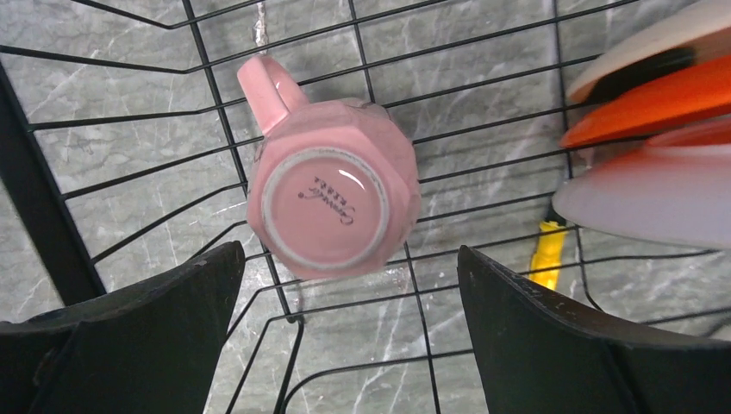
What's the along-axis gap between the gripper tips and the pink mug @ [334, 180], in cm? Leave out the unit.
1.1

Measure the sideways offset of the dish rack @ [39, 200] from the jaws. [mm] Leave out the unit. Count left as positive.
110

